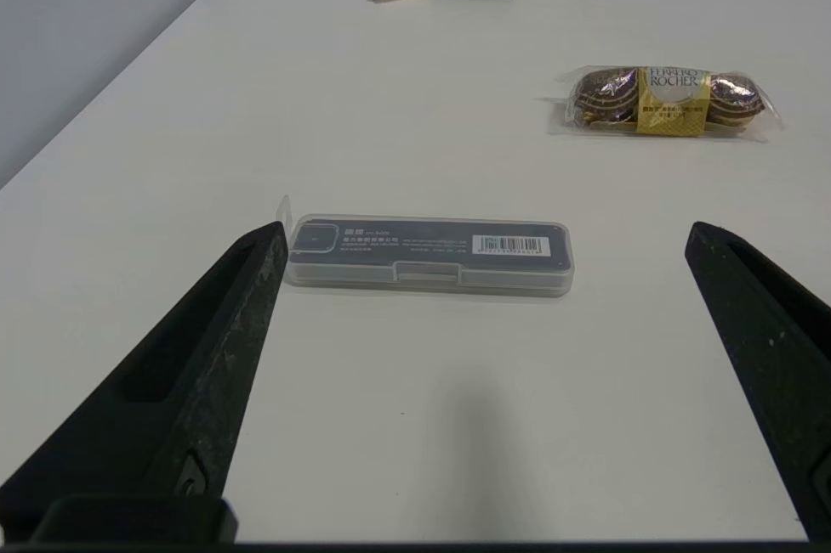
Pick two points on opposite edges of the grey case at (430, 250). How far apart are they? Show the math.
True size ≈ 4.1 cm
Edges: (429, 290), (432, 218)
Size in pixels = √((432 - 429)² + (290 - 218)²) = 72 px
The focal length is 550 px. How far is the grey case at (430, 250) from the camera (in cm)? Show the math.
Depth = focal length · true size / size in pixels = 550 · 4.1 / 72 = 31.3 cm
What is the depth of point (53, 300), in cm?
29.4
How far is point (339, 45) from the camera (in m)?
0.508
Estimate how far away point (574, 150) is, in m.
0.383
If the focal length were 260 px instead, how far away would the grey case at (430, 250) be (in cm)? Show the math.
Depth = focal length · true size / size in pixels = 260 · 4.1 / 72 = 14.8 cm
